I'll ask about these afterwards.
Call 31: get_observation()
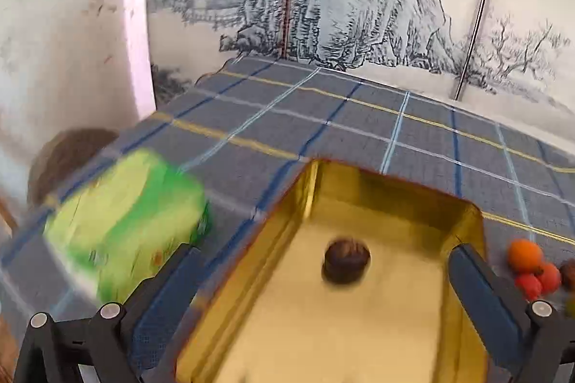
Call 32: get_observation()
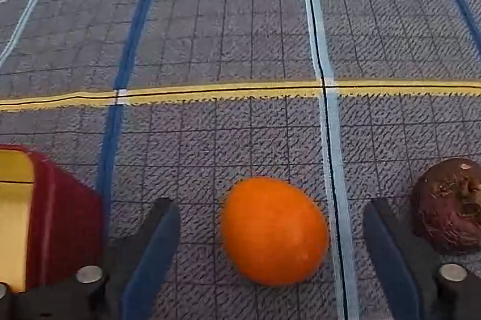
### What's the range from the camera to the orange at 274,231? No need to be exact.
11 centimetres

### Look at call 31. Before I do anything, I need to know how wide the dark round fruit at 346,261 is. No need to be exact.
4 centimetres

